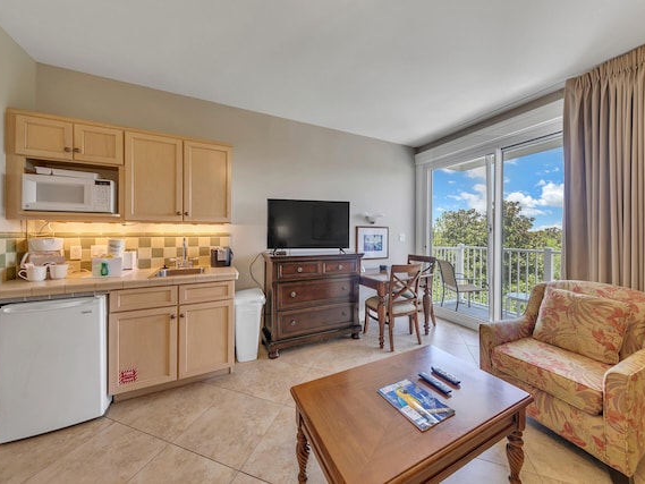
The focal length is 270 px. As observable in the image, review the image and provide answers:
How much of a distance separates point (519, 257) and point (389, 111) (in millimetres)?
2373

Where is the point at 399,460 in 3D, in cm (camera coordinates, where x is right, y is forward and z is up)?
(26, 88, -73)

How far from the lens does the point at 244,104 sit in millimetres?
2781

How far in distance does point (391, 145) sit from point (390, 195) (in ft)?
2.40

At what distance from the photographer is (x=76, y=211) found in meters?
1.99

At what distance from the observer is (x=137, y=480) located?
1.34 meters

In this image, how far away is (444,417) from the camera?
1.06 metres

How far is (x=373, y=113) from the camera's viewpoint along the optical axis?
2947 millimetres

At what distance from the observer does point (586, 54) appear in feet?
6.27

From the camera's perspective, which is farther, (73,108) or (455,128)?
(455,128)

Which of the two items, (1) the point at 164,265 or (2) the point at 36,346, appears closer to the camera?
(2) the point at 36,346

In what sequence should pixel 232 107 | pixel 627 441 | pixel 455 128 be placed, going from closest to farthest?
pixel 627 441, pixel 232 107, pixel 455 128

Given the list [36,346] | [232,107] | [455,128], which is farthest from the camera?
[455,128]

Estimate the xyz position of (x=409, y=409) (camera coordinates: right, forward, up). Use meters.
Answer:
(0.37, 1.11, -0.71)

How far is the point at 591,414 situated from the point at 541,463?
37cm

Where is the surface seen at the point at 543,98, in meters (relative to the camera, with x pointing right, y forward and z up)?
(2.12, 2.50, 1.38)

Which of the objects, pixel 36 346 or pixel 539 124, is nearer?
pixel 36 346

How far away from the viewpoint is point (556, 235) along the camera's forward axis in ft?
9.15

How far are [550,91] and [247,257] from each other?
3351mm

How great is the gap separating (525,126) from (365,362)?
2824 millimetres

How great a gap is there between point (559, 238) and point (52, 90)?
4.86m

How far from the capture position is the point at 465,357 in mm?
2551

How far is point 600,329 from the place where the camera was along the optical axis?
5.31 ft
